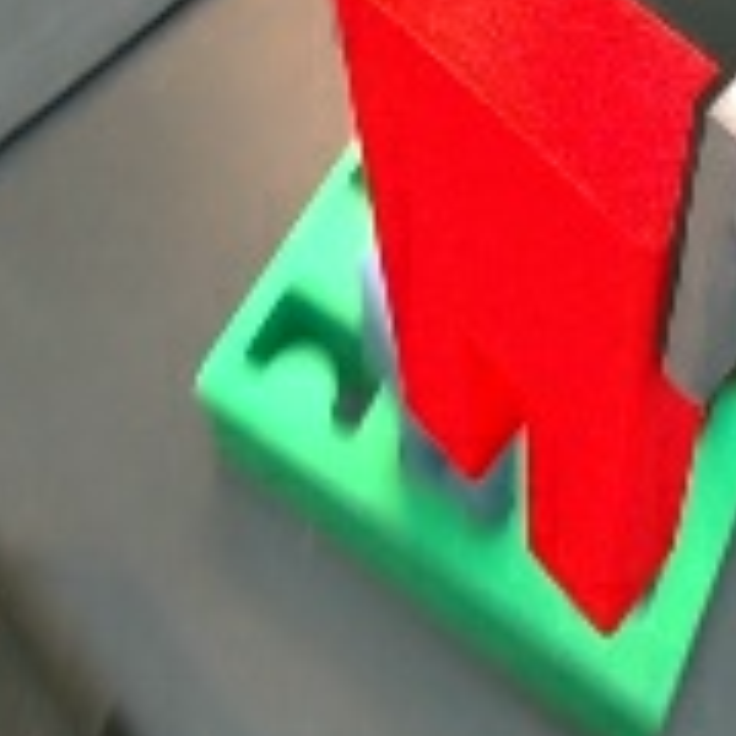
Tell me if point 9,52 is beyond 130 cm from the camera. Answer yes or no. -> no
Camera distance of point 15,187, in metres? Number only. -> 0.566
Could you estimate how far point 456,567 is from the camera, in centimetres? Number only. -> 39.4
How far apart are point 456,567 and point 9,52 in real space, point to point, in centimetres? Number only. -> 35.9
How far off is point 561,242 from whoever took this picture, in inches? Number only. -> 5.2
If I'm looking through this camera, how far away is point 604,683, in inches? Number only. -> 14.6
